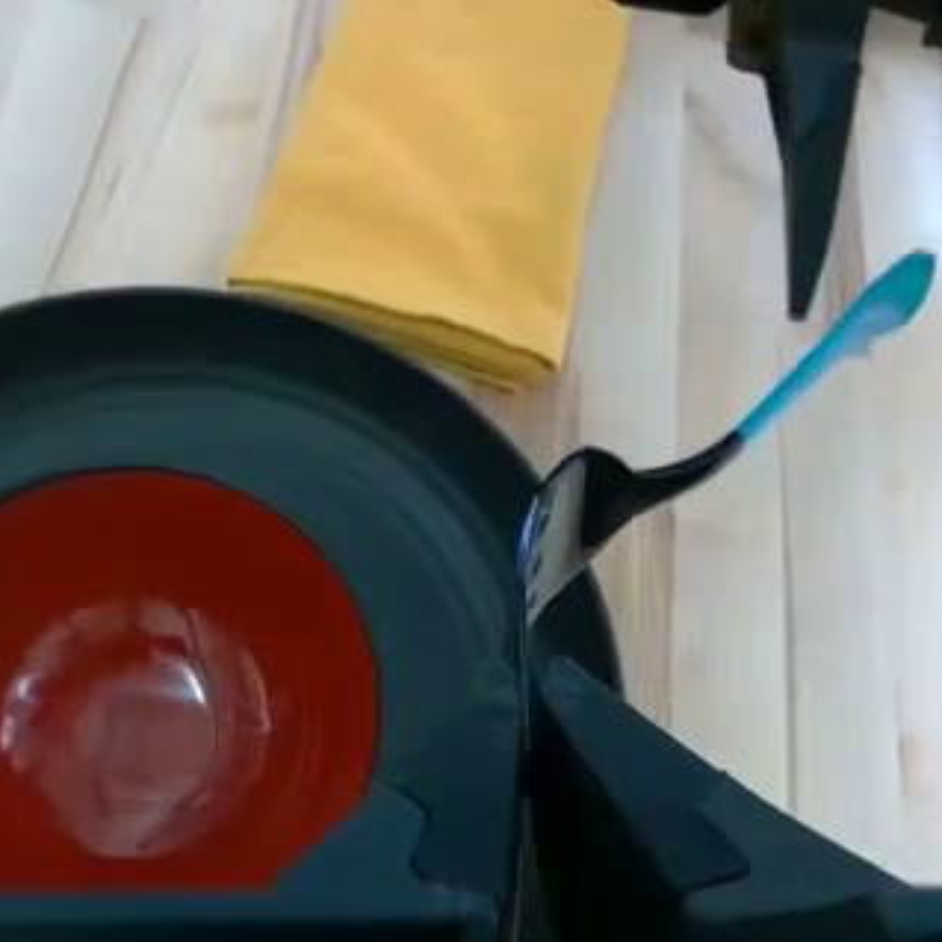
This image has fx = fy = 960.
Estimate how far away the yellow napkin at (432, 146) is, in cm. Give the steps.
Real size ≈ 11.5 cm
Endpoints: (300, 94), (586, 207)
Apparent size = √((586 − 300)² + (207 − 94)²) = 308 px
Distance = focal length × real size / apparent size = 960 × 11.5 / 308 = 35.8 cm
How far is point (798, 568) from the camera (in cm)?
34.8
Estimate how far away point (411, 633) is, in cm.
29.7
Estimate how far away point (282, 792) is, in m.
0.228
